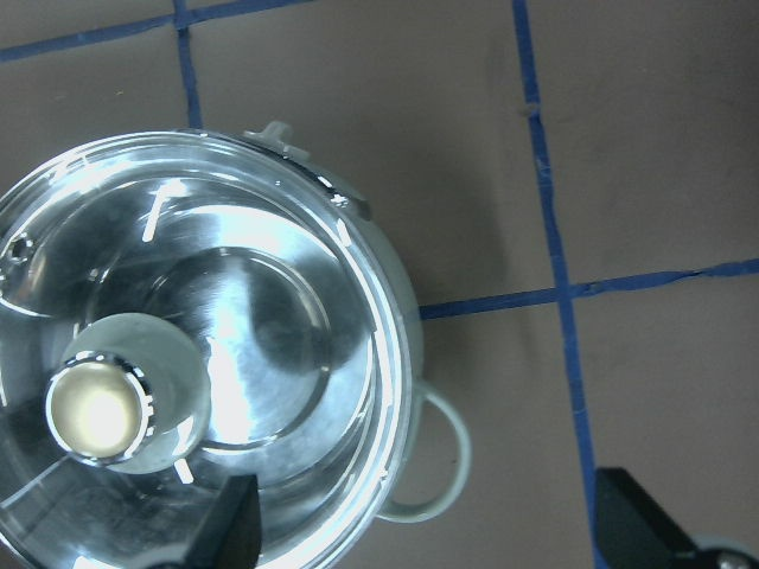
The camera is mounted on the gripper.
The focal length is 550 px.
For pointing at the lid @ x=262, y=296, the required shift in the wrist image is up.
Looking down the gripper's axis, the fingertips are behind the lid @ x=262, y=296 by 19.8 cm.
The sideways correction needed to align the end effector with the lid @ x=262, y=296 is 9.0 cm left.
